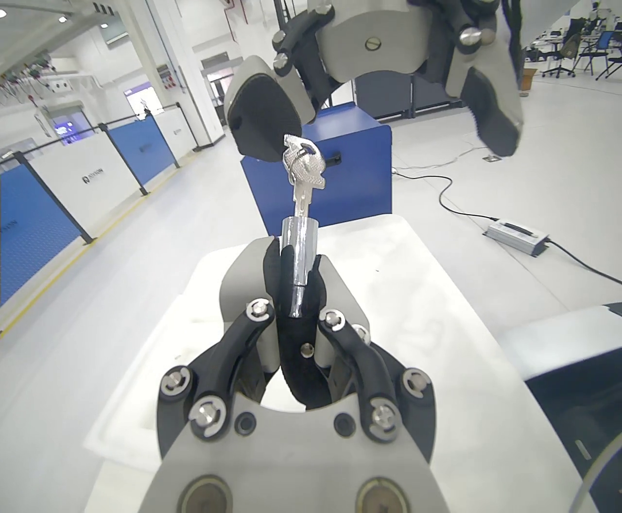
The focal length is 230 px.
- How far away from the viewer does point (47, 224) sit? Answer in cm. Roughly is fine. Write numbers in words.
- Two hundred forty-three centimetres
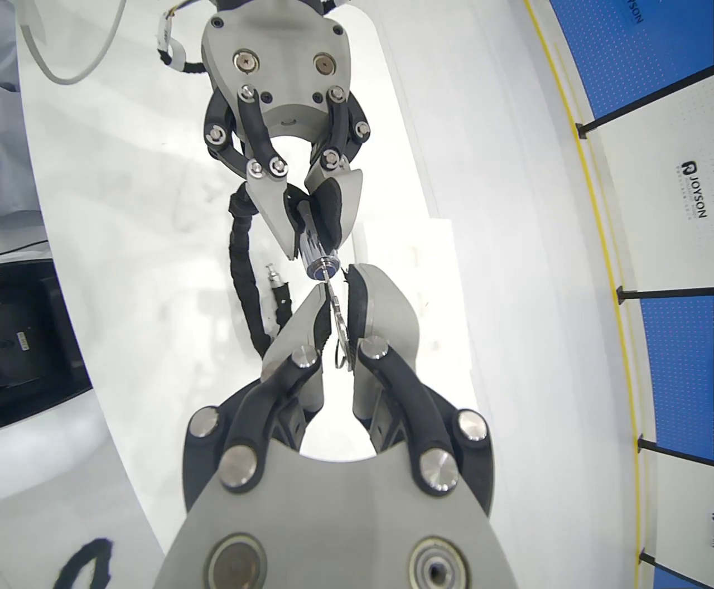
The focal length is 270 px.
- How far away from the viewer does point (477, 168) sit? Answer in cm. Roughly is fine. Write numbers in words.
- One hundred fifty-four centimetres
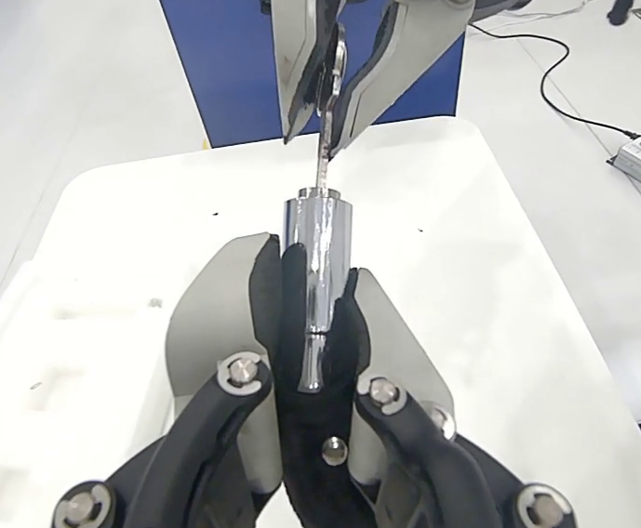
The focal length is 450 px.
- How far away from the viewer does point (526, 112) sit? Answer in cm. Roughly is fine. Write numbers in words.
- One hundred sixty-nine centimetres
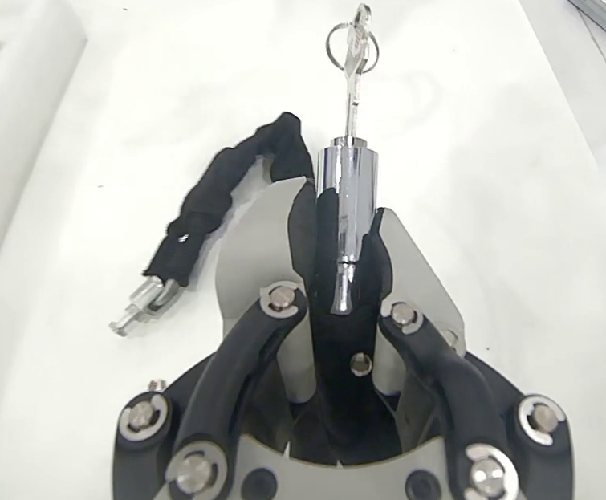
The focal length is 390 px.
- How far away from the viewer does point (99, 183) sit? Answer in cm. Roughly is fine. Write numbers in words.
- Twenty-six centimetres
